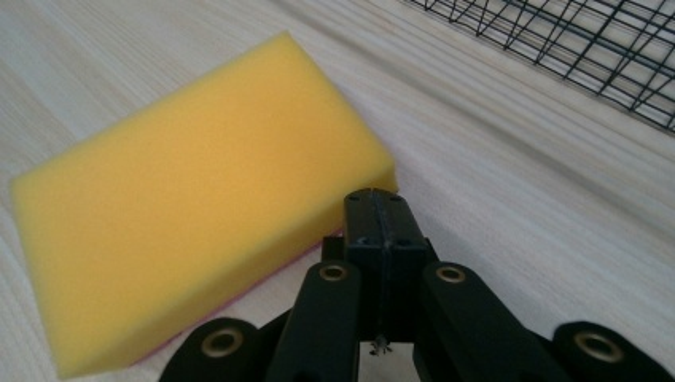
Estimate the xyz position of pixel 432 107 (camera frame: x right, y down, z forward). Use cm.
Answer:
(3.9, -3.4, 14.2)

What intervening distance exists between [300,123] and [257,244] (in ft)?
0.145

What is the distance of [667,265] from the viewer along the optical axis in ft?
0.363

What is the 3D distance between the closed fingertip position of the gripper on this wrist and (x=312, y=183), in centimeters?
1.9

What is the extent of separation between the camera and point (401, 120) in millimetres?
141

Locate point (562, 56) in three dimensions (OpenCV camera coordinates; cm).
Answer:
(9.4, -5.6, 14.4)

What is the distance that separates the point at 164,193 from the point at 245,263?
38mm

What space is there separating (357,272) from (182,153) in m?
0.083

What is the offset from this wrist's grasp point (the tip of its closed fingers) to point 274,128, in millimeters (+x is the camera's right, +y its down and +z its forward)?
(-31, -29, 9)

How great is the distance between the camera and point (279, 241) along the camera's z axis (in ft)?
0.357

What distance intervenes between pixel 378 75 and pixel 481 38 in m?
0.049

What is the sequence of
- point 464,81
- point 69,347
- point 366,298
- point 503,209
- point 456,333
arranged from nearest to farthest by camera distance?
point 456,333, point 366,298, point 69,347, point 503,209, point 464,81

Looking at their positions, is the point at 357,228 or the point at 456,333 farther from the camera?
the point at 357,228

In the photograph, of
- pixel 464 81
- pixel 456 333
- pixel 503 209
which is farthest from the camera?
pixel 464 81

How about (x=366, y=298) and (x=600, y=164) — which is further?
(x=600, y=164)

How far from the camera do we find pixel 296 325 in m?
0.056

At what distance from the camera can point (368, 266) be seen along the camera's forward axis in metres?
0.075

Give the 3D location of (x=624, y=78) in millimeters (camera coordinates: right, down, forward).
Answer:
(115, -45, 137)

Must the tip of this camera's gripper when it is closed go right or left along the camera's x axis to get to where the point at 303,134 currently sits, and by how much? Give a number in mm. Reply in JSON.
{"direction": "left", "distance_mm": 20}

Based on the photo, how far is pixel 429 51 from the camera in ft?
0.500

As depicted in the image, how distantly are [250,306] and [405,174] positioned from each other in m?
0.074

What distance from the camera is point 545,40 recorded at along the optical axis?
14.7 cm

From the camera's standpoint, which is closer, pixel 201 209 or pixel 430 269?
pixel 430 269

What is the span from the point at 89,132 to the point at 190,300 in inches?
4.15

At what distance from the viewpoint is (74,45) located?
0.592ft

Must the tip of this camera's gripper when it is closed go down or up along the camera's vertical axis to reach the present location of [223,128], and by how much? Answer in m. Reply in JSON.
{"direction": "up", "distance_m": 0.029}

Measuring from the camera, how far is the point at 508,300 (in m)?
0.112
